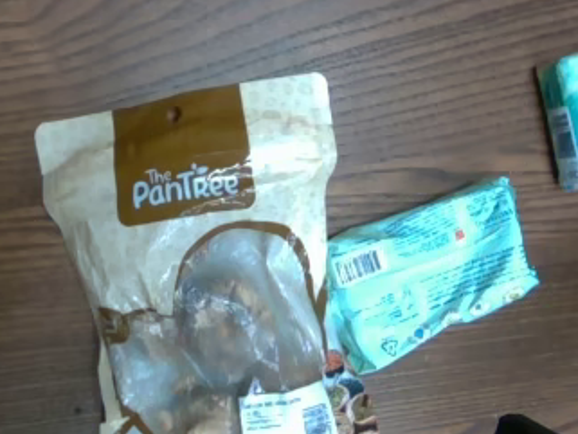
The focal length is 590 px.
Of the two, point (x=287, y=89) and point (x=562, y=276), which is closest to the camera? Reply in plain English.

Looking at point (x=287, y=89) and point (x=562, y=276), what sits nearer the lens is point (x=287, y=89).

quick q: point (x=285, y=220) under 20 centimetres from the cam? Yes or no?

no

So how far away from us is point (x=249, y=60) in this picture? Reply in plain English.

Looking through the camera, point (x=249, y=60) is about 32.6 centimetres away.

What's the depth to point (x=406, y=377)? Reply in plain English.

The z-distance from the camera to point (x=406, y=377) is 35.9 centimetres.

What's the spatial distance between point (x=206, y=420) and point (x=285, y=220)? Reply in plain English.

The real-world distance between point (x=206, y=420) and point (x=285, y=220) is approximately 11.2 centimetres.

Any idea how far point (x=562, y=276) is from point (x=287, y=89)? Reply in plain English.

Point (x=562, y=276) and point (x=287, y=89) are 21.0 centimetres apart.

From the camera, how far is point (x=229, y=155)? Reply in plain English.

The camera is separated from point (x=229, y=155) by 29.1 centimetres.

I'd like the distance from the camera to point (x=206, y=420). Reply in plain English.

The depth at point (x=206, y=420) is 29.8 centimetres.

